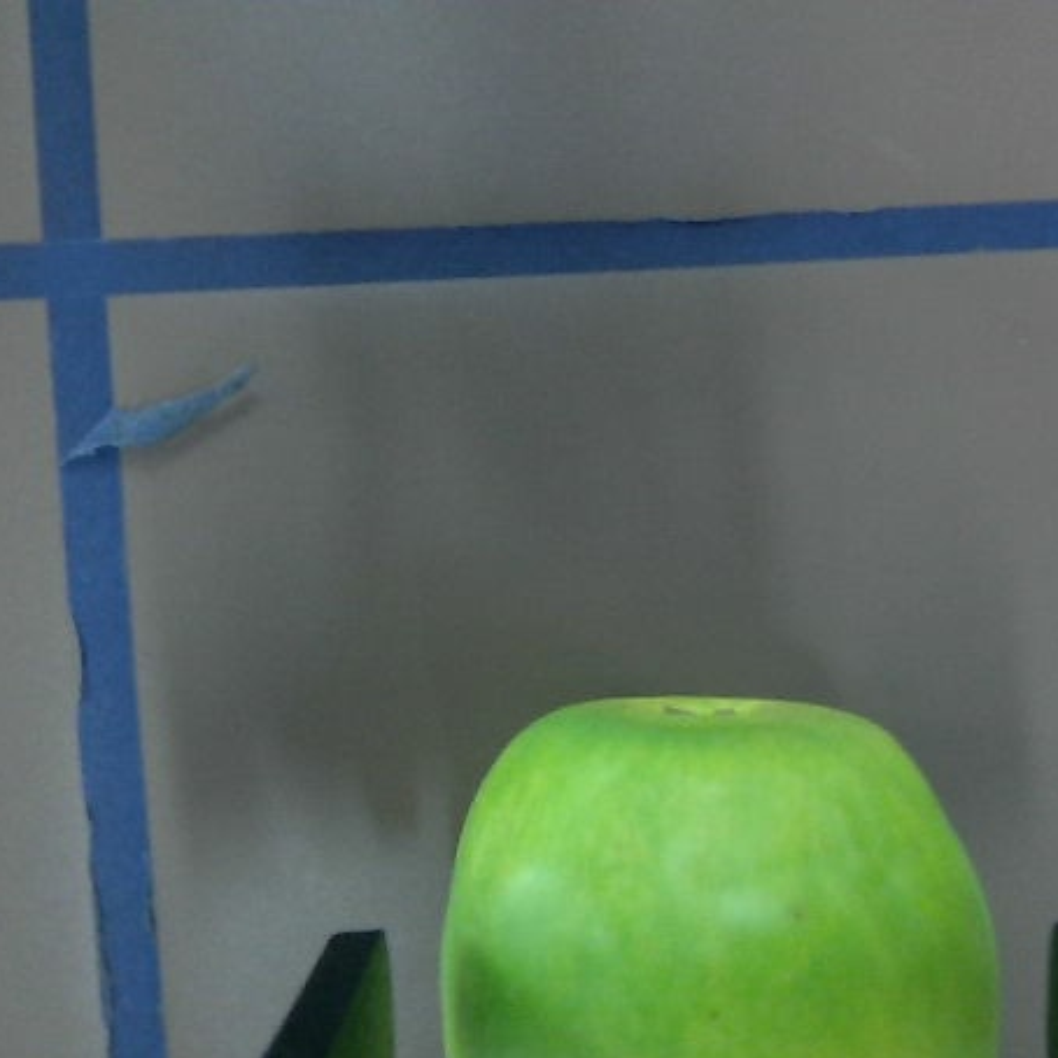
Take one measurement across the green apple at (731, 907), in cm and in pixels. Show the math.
Real size ≈ 8.1 cm
Edges: (448, 907), (986, 907)
Size in the image = 986 − 448 = 538 px
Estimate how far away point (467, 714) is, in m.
0.197
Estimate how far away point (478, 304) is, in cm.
20.0
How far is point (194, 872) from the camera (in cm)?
18.8
